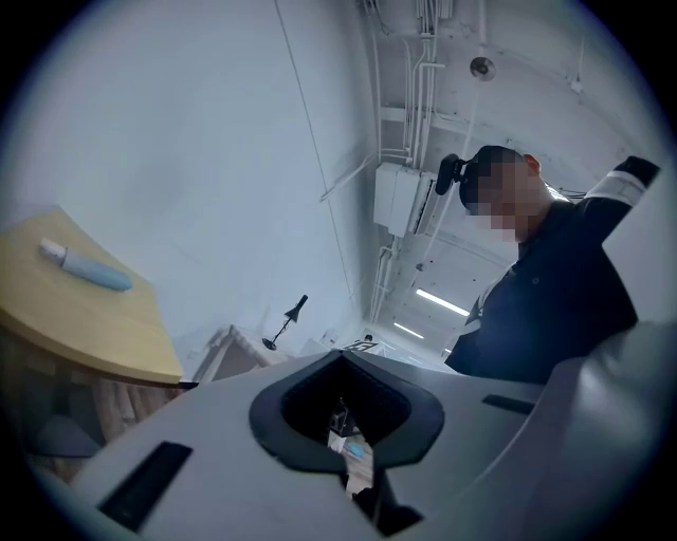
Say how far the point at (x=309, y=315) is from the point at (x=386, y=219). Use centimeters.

179.7

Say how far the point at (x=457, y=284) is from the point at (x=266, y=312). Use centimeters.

401.6

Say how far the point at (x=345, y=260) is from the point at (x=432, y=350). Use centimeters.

582.0

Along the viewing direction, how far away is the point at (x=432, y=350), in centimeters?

554.7

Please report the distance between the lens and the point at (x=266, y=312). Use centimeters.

142.7

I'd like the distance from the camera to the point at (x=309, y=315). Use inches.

87.6

